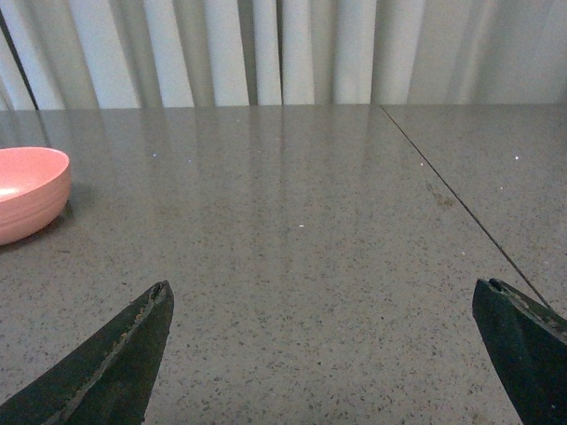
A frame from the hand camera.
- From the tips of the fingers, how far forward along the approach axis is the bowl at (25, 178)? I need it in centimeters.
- ~27.3 centimeters.
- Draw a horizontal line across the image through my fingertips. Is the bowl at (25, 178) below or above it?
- Above.
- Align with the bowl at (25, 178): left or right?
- Left.
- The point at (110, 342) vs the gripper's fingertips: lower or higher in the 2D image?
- Lower.
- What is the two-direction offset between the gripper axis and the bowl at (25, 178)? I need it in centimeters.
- 27.9 centimeters to the left, then 9.9 centimeters down.
